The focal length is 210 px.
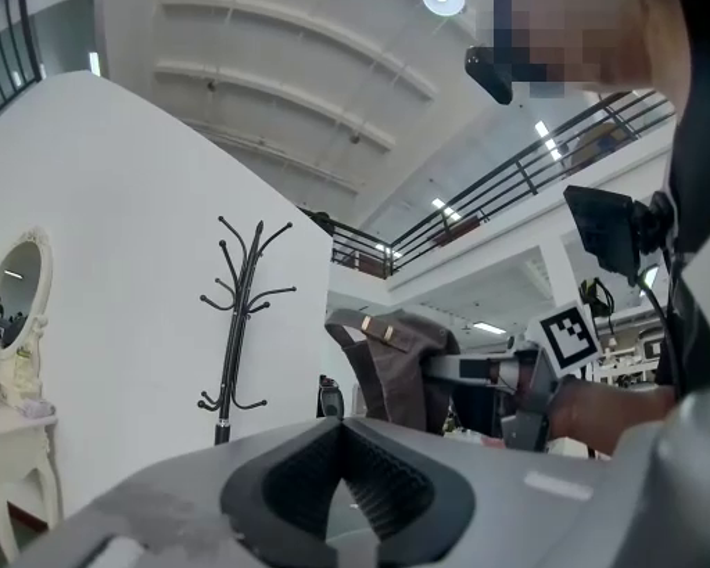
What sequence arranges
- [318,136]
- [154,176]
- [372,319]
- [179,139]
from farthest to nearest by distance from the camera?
[318,136] > [179,139] > [154,176] > [372,319]

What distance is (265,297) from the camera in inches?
39.63

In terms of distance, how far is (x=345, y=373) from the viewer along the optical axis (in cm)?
383.1

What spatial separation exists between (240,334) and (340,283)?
246.6 cm

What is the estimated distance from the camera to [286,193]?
586.9cm

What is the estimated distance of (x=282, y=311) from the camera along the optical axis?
3.380 feet

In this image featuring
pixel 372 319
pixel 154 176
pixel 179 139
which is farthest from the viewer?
pixel 179 139

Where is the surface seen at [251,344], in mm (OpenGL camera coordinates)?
(-488, -282, -888)

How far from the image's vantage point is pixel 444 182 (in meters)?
5.400

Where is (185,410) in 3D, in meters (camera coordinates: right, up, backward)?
(-0.723, -0.534, -0.625)

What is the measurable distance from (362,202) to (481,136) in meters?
3.345

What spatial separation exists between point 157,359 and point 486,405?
1.111 m

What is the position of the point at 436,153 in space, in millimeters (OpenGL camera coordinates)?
(1578, 2522, -3666)

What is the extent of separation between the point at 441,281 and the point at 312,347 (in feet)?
7.209

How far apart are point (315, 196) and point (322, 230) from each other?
205.61 inches

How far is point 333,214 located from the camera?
21.709 feet

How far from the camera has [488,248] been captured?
2223mm

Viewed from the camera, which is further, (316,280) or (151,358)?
(316,280)

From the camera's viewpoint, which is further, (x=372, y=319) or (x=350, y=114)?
(x=350, y=114)

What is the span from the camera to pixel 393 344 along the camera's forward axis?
0.210m

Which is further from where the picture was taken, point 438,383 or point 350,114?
point 350,114

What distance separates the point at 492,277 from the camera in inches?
114.50

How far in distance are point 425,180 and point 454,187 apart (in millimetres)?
874
